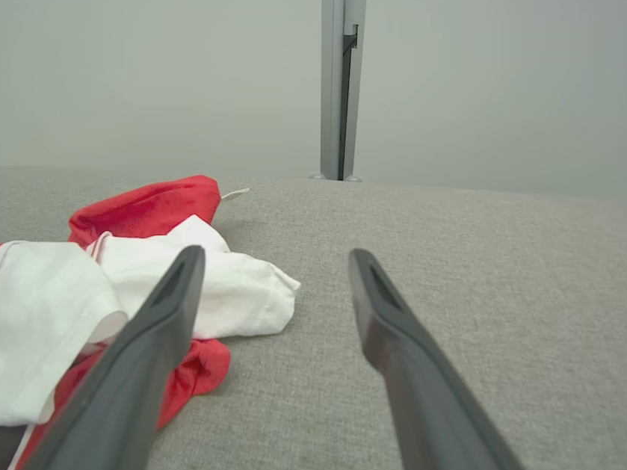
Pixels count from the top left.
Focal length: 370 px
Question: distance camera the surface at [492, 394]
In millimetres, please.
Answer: Estimated at 185 millimetres.

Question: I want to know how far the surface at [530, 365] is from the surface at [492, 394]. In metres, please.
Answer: It's about 0.032 metres.

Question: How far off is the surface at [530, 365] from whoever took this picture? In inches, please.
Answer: I'd say 7.9 inches.

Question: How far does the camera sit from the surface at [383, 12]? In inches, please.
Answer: Maybe 21.9 inches.

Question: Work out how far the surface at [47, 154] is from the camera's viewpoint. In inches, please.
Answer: 31.6 inches or so.

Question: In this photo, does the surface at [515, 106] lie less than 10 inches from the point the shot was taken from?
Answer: No.

